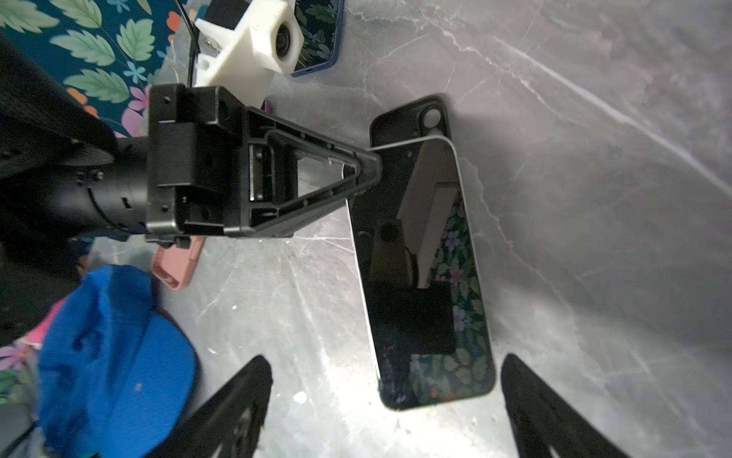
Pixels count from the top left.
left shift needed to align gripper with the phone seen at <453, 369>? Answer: no
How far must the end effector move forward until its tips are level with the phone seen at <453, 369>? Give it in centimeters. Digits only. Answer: 5.3
